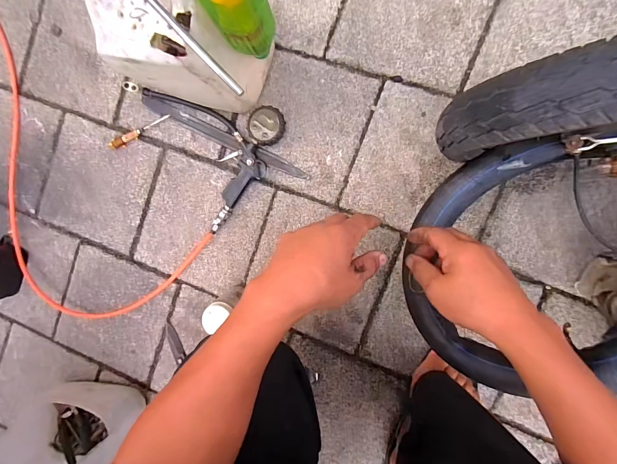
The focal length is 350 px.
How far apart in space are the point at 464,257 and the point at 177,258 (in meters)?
0.533

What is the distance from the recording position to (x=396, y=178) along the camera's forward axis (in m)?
0.634

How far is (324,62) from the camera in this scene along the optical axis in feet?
2.068

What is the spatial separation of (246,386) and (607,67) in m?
0.390

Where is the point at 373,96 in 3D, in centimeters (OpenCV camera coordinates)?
(11.6, -24.6, 62.5)

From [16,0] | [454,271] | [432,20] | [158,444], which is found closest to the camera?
[158,444]

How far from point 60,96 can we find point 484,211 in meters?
0.874

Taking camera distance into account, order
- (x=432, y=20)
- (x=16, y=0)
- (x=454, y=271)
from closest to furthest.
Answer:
(x=454, y=271) < (x=432, y=20) < (x=16, y=0)

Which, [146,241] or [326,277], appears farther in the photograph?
[146,241]

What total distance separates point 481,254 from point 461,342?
0.469ft

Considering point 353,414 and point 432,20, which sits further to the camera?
point 353,414

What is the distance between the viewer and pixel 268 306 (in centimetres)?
32.9

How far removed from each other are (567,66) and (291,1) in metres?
0.512

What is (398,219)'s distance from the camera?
0.643m

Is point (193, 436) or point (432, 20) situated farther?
point (432, 20)

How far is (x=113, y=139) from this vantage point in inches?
26.60

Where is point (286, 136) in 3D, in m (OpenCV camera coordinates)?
(-0.044, -0.184, 0.652)

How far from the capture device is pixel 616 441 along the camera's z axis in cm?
30.6

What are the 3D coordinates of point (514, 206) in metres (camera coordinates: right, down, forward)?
(0.351, -0.045, 0.618)

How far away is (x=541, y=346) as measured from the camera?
1.108 ft

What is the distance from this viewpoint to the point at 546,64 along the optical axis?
0.293m

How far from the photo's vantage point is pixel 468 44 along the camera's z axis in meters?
0.599

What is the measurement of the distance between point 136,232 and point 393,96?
0.572 metres
